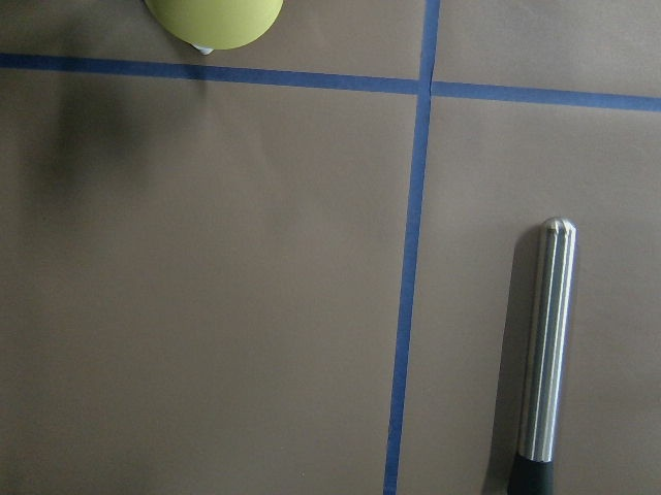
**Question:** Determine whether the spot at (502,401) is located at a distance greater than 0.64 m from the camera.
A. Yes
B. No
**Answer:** B

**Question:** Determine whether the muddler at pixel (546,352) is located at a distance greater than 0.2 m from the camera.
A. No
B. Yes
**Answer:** B

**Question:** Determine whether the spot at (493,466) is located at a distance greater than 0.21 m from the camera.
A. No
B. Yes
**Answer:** B

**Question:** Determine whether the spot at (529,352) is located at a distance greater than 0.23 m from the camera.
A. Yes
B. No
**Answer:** A

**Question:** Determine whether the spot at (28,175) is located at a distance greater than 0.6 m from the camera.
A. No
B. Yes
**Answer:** A

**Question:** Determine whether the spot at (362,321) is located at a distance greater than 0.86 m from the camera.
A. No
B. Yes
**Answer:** A

